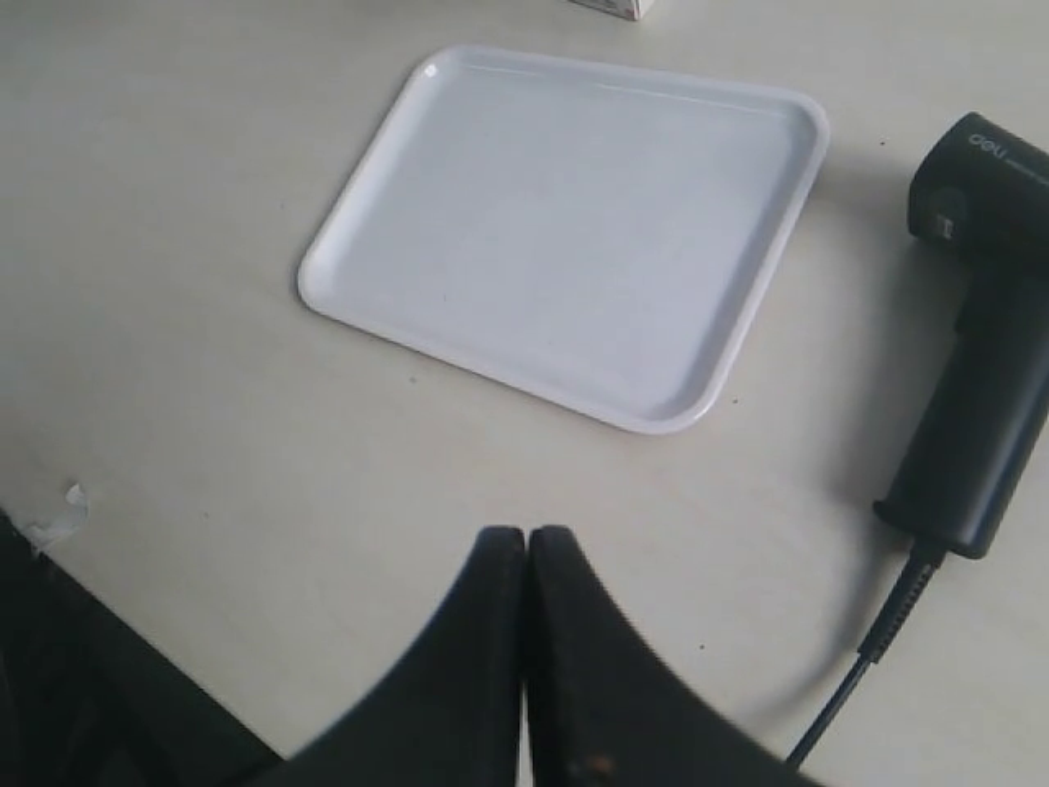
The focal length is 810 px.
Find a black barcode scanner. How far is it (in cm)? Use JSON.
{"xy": [980, 184], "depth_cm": 30.1}
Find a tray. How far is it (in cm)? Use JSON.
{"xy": [563, 228], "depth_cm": 43.8}
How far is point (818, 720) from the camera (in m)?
0.302
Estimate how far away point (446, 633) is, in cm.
8.6
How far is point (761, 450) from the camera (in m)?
0.355
